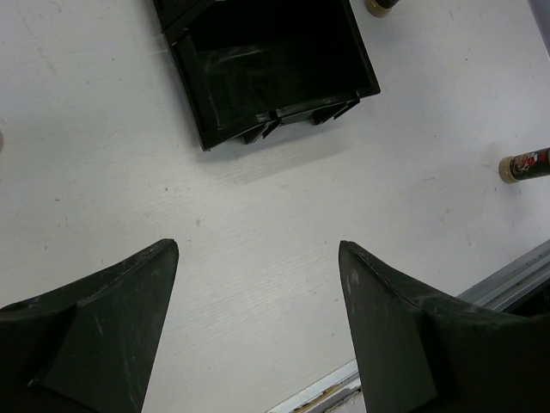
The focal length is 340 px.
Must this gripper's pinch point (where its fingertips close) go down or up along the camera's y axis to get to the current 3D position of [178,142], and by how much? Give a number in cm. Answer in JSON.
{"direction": "up", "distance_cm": 8.5}

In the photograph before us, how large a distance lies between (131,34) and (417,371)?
38.0 cm

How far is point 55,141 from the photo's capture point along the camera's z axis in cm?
30.4

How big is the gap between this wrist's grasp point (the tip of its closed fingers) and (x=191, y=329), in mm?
211

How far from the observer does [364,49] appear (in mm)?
336

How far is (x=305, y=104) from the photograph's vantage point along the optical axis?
12.05 inches

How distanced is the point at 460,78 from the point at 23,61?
538mm

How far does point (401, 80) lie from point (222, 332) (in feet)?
1.28

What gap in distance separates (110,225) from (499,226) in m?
0.51

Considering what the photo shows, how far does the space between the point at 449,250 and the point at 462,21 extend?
349mm

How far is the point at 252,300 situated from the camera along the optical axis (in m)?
0.35

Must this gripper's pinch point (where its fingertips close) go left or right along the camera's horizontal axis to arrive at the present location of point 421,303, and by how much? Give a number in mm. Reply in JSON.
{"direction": "right", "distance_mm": 41}

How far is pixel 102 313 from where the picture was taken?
85mm

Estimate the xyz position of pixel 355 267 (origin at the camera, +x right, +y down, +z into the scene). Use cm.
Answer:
(3.1, 2.1, 12.1)

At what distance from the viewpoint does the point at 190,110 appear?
0.35 metres

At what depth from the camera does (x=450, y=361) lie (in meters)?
0.06

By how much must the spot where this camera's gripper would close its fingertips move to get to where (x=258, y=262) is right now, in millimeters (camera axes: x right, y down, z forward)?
(-5, 39, 204)

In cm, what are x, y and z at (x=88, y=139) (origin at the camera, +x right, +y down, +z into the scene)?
(-16.8, -6.5, 31.3)

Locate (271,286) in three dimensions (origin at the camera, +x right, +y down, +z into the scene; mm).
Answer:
(4, 80, 356)

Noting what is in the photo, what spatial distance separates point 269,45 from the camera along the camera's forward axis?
384 mm

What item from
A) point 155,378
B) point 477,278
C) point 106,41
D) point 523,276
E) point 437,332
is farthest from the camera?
point 523,276

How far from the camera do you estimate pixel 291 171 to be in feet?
1.24

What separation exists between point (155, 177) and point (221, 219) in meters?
0.08

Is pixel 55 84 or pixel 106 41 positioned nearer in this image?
pixel 55 84

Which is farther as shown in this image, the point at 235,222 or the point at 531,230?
the point at 531,230

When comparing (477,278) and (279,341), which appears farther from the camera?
(477,278)

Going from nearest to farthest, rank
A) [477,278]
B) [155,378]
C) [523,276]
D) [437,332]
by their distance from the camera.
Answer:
[437,332]
[155,378]
[477,278]
[523,276]
